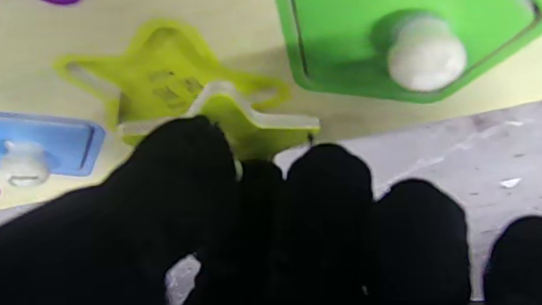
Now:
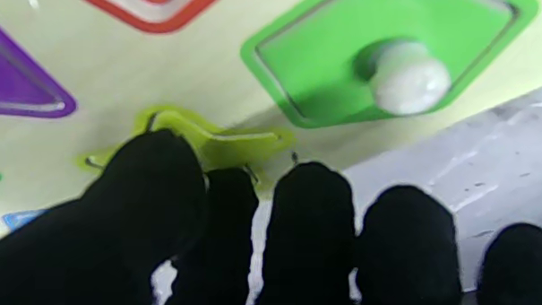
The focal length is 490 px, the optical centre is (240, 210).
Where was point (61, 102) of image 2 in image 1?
out of view
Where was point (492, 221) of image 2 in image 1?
hidden
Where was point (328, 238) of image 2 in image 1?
moved
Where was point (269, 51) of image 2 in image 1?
out of view
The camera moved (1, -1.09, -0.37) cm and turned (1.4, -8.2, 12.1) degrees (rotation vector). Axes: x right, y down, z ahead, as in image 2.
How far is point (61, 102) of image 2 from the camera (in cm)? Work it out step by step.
In image 1: out of view, so can't triangulate
Depth: about 9.8 cm
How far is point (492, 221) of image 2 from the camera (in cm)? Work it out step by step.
In image 1: hidden, so can't triangulate
Depth: about 22.5 cm
